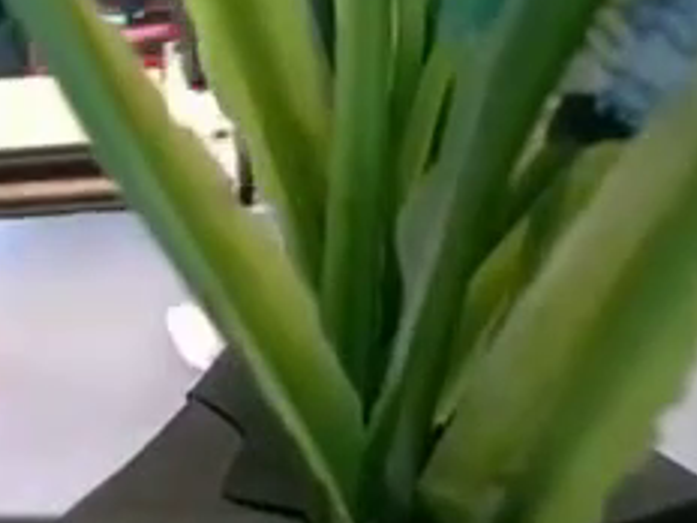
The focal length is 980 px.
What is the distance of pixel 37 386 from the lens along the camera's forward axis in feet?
1.941

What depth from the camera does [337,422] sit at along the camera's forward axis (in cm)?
7.5

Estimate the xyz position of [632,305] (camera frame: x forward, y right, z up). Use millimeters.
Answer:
(65, 18, -3)

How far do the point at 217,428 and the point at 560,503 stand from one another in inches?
0.94

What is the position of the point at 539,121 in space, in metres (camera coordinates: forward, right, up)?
(0.075, 0.014, 0.011)

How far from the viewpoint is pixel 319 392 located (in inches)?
3.03

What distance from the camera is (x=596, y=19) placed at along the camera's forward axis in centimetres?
7.0

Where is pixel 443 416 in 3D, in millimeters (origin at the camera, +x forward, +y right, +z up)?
(77, 7, -12)

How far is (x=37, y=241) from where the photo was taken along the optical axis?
667 millimetres

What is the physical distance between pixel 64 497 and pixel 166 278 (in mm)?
163

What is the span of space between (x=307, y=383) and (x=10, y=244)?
24.91 inches

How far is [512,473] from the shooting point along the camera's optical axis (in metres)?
0.067

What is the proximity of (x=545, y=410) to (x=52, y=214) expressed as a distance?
65.5cm

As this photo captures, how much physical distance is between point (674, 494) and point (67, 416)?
55.5 cm

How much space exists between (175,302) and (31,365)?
0.326 feet

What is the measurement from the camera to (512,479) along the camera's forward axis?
2.61 inches

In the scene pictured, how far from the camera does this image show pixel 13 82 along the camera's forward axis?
0.793m

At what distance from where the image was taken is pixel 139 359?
0.607 meters
